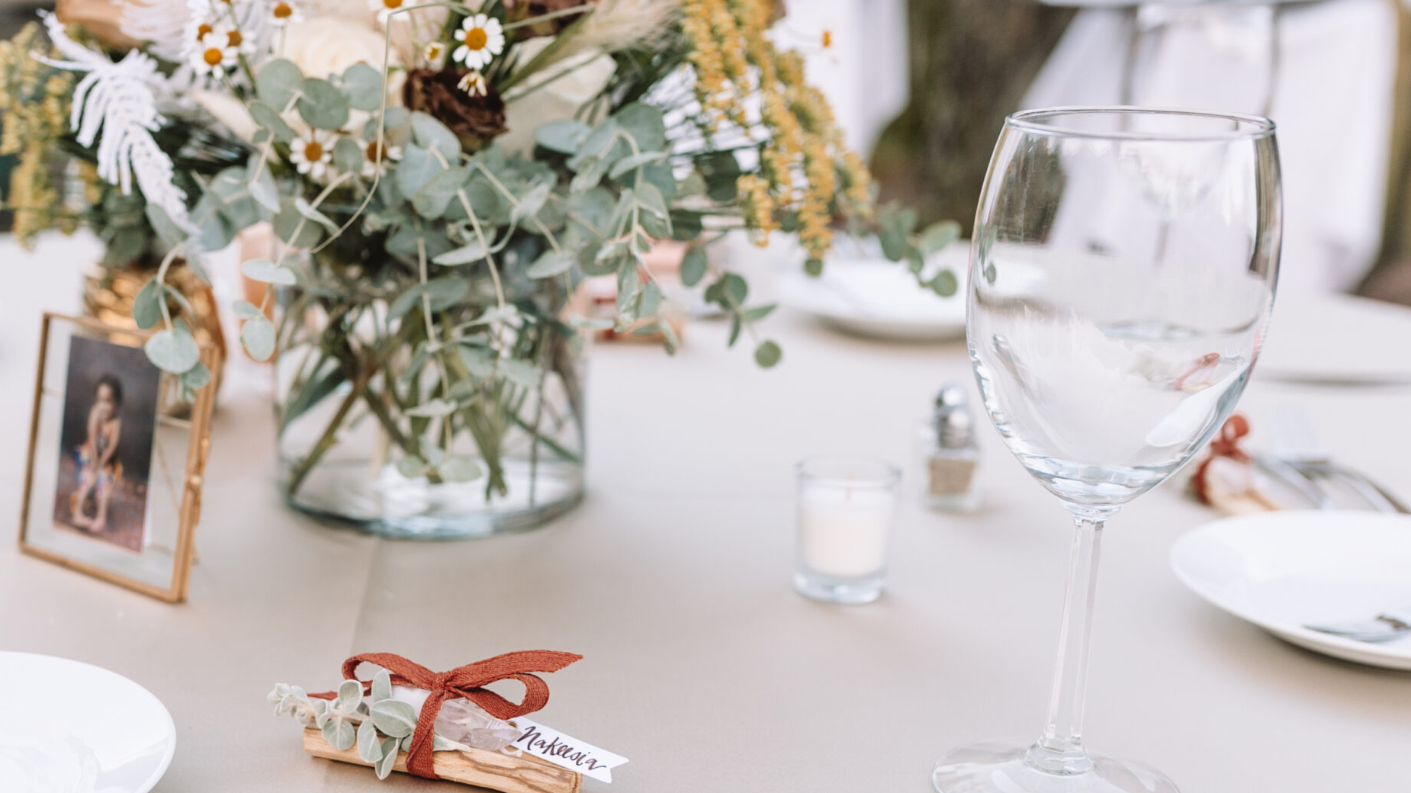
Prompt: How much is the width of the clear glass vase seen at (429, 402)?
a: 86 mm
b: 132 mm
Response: b

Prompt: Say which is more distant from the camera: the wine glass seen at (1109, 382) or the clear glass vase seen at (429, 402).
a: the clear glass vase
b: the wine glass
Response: a

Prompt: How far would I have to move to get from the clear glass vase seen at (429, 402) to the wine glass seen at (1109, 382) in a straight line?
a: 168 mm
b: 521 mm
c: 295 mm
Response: c

